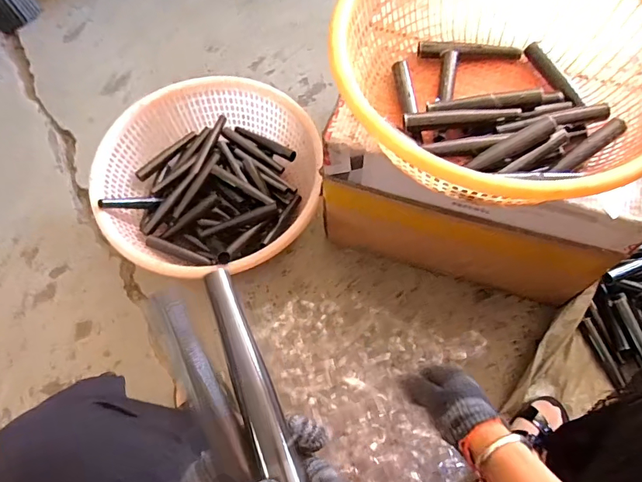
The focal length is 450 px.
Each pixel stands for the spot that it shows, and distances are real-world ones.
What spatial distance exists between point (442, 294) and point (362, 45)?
1.435ft

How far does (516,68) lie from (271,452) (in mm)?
638

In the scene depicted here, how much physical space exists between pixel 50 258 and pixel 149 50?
0.545m

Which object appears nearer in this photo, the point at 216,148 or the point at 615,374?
the point at 615,374

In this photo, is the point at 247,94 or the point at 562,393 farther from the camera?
the point at 247,94

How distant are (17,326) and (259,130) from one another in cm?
58.0

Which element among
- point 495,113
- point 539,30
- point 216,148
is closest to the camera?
point 495,113

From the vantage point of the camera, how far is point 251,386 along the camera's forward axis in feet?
0.844

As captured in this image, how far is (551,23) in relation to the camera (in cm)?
64.7

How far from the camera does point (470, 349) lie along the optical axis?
2.514ft

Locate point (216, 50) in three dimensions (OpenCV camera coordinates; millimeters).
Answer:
(-243, -438, 1113)

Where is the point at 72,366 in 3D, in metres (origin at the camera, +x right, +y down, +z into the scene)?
(-0.434, 0.225, 0.791)

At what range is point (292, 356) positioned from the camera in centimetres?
71.9

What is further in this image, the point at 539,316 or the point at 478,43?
the point at 539,316

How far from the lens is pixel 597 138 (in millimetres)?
535

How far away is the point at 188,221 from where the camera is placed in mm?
859

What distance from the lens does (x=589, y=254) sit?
648 mm

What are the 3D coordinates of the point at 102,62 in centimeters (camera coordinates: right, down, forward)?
(-50.1, -40.2, 109.9)

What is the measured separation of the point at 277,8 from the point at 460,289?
2.634 ft

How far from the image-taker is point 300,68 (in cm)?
105.7

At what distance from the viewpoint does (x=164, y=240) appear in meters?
0.848

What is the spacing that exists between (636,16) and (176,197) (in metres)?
0.747

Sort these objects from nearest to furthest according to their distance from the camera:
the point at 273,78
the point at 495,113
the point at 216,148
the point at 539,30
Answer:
the point at 495,113, the point at 539,30, the point at 216,148, the point at 273,78
